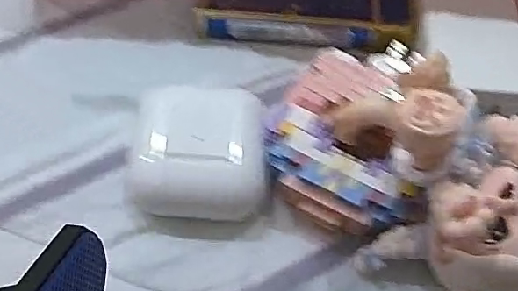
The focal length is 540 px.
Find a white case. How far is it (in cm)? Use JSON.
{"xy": [197, 151], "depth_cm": 15.2}
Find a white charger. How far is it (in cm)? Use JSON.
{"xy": [472, 41], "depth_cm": 18.4}
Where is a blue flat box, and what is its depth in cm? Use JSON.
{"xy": [301, 15], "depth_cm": 19.2}
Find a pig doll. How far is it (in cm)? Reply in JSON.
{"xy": [482, 208], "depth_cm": 13.0}
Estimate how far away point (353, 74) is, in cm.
16.9
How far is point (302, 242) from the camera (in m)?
0.156
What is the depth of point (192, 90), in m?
0.166
